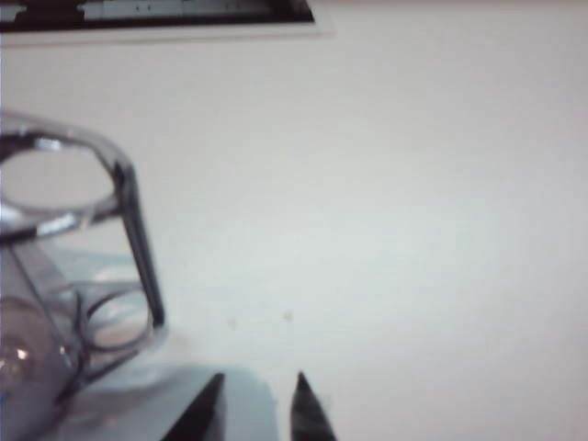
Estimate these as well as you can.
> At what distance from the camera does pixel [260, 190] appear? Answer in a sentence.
Its depth is about 20.4 cm.
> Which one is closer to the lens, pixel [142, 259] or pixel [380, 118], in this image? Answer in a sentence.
Pixel [142, 259] sits closer.
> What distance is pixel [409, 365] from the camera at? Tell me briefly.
16.2 cm, roughly.
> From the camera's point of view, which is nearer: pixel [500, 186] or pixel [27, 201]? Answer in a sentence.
I'd say pixel [27, 201].
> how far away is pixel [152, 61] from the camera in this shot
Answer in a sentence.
The camera is 25.4 cm from pixel [152, 61].
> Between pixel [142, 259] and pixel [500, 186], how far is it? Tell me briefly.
Roughly 18.1 cm.
